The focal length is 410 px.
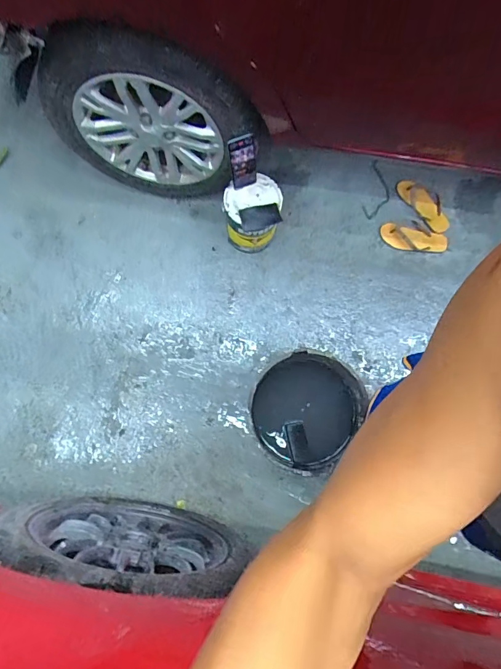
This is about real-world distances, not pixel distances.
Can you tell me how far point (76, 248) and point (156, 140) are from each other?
0.476 meters

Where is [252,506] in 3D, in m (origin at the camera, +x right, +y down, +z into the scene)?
(0.005, 0.521, 1.226)

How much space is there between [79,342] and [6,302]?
0.287 metres

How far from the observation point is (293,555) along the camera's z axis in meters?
0.265

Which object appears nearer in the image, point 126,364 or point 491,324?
point 491,324

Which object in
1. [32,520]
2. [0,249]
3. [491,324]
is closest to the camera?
[491,324]

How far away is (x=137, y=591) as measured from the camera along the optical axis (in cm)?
67.0

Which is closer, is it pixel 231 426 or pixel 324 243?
pixel 231 426

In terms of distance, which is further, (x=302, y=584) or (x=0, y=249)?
(x=0, y=249)

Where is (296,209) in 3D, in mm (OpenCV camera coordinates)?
(167, -451, 1459)

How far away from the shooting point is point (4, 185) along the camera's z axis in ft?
4.747

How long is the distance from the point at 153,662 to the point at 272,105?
1.167 meters

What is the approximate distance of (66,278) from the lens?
4.497 ft

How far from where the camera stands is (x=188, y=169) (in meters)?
1.295

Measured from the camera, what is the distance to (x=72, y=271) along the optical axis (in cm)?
138.0

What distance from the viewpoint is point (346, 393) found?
1.062 metres

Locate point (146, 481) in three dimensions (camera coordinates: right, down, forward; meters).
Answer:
(-0.318, 0.451, 1.244)

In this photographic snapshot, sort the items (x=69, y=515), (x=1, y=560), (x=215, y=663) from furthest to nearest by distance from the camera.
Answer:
(x=69, y=515) > (x=1, y=560) > (x=215, y=663)

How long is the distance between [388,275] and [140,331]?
0.864 m

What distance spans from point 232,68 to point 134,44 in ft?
0.713

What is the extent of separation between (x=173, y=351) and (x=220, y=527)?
0.540 m

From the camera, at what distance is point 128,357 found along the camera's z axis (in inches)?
51.23

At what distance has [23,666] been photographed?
1.456ft
